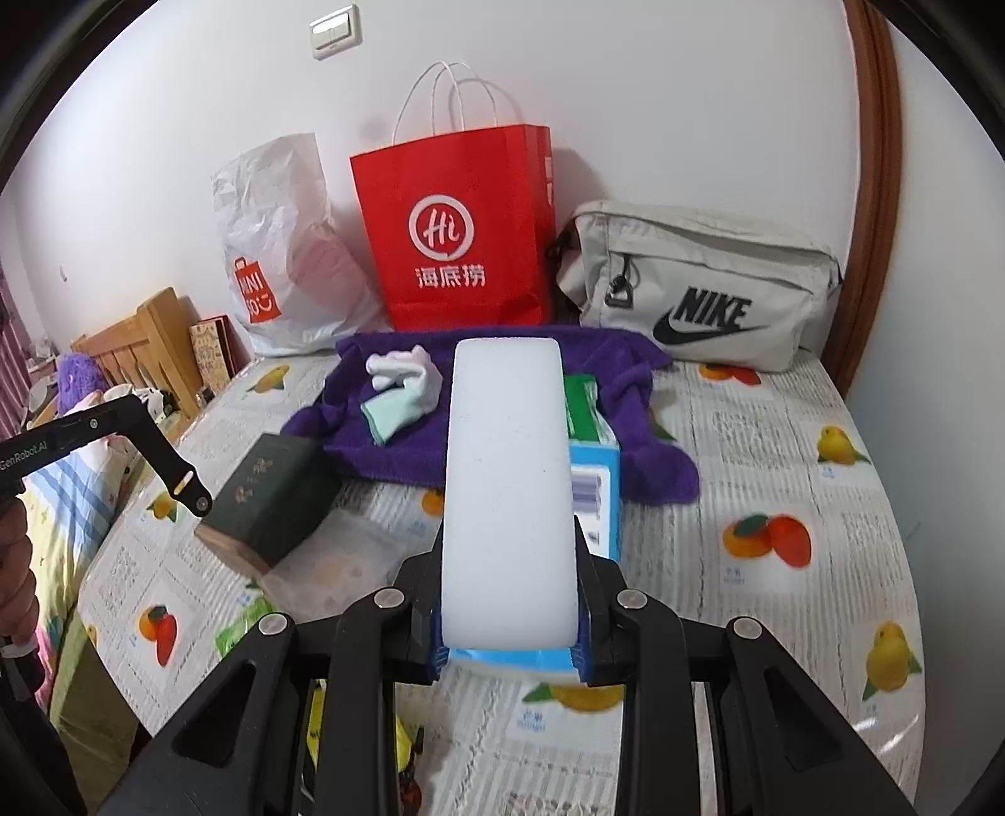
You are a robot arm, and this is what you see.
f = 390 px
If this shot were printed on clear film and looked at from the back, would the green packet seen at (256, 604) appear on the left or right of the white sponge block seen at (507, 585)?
right

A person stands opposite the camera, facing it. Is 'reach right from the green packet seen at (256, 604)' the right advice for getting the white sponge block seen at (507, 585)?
no

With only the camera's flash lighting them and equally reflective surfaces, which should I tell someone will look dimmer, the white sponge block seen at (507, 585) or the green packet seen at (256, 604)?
the green packet

